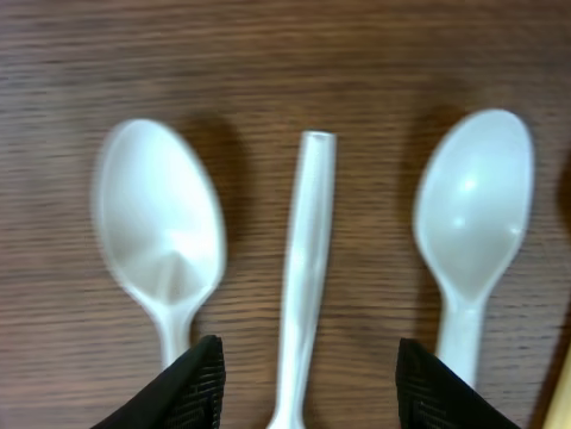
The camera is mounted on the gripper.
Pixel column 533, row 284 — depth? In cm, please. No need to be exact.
13
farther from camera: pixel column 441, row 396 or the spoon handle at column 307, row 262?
spoon handle at column 307, row 262
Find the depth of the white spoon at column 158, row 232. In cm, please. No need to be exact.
12
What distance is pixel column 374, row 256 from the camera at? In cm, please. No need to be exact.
13
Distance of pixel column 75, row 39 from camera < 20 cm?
yes
